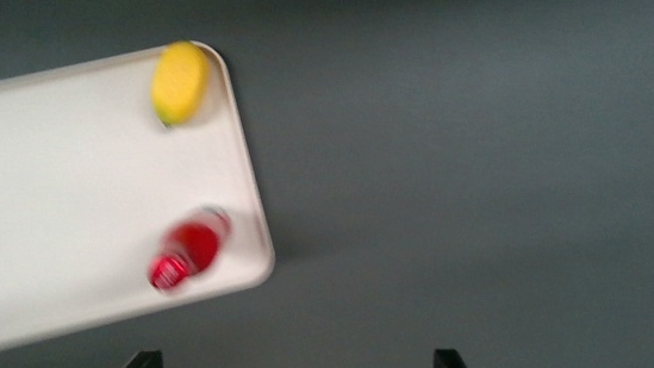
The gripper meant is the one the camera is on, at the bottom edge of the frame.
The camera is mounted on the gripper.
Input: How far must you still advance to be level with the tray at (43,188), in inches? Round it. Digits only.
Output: 13
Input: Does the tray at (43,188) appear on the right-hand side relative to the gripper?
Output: no
